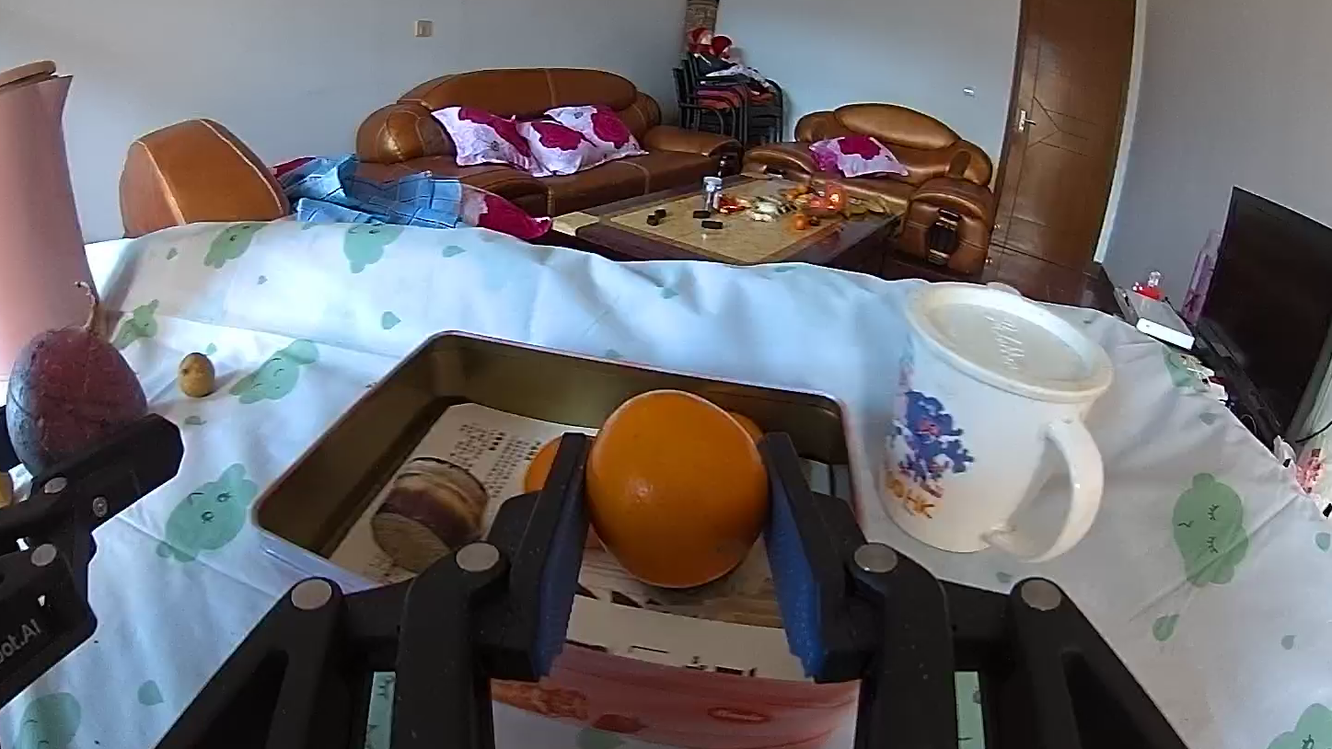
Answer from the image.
1. how wide the orange is? In mm, please.
34 mm
2. Figure out whether the tin box or the orange is nearer the camera.
the orange
3. Please tell me the depth of the white lidded mug as seen from the camera. In mm, please.
186 mm
